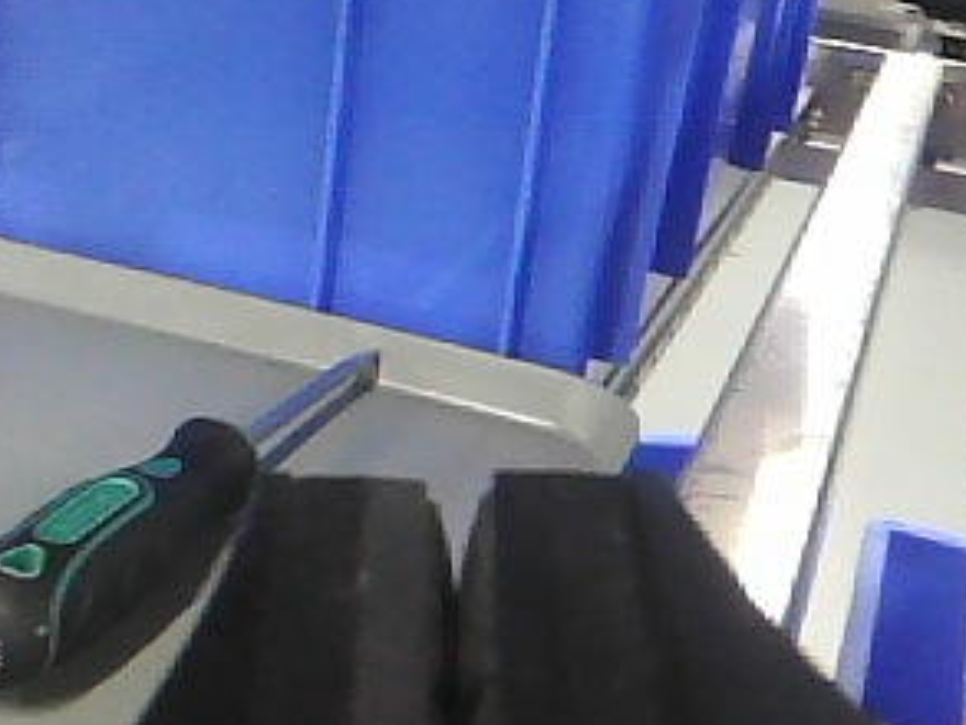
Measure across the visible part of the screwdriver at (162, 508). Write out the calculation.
True size: about 2.9 cm
Edge pixels: (131, 466), (200, 559)
Size in the image = sqrt((200 - 131)^2 + (559 - 466)^2) = 116 px
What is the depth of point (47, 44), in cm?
55.2
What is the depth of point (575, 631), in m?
0.091
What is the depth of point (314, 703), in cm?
8.5
